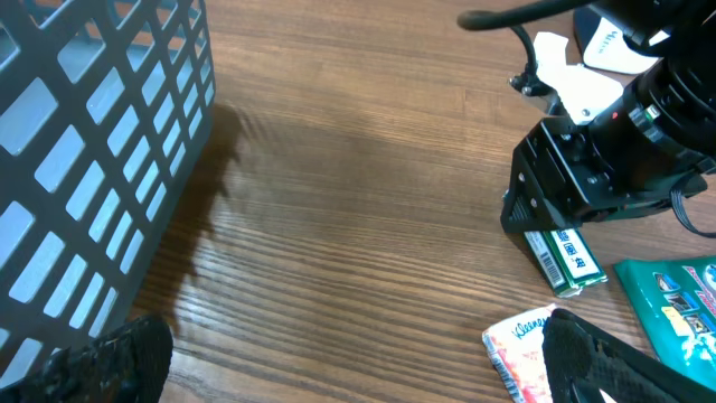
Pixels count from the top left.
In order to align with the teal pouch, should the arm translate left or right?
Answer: right
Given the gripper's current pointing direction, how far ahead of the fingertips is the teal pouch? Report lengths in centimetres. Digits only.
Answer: 15.2
